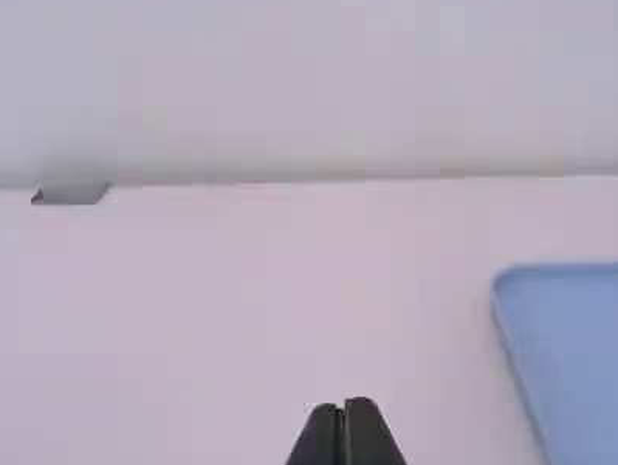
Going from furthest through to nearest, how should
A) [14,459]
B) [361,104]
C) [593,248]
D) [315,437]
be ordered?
1. [361,104]
2. [593,248]
3. [14,459]
4. [315,437]

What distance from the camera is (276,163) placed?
59.7 centimetres

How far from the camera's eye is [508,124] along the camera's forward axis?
0.56 m

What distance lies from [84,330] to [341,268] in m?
0.18

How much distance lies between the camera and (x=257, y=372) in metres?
0.38

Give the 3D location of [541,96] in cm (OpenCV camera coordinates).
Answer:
(21.6, -12.6, 54.8)

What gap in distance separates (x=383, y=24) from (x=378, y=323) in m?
0.27

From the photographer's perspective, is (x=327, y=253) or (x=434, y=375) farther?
(x=327, y=253)

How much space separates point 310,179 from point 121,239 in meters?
0.19

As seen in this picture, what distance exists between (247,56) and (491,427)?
371 mm

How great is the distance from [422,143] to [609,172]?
19.3 centimetres

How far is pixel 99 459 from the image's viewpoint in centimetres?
32.9

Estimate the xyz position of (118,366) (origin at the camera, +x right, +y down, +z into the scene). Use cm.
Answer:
(-11.8, 8.3, 38.7)

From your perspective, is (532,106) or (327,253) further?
(532,106)

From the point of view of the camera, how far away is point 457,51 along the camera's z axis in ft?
1.74

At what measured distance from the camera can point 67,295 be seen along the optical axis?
0.45 meters

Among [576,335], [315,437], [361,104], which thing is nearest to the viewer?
[315,437]

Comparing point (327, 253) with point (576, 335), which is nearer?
point (576, 335)

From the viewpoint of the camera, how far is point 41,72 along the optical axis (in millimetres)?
560

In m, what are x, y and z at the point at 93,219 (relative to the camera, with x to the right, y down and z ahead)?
(-0.187, -0.012, 0.541)

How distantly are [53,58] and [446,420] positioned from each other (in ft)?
1.50

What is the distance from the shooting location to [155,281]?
0.46 m

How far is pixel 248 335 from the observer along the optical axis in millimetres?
406
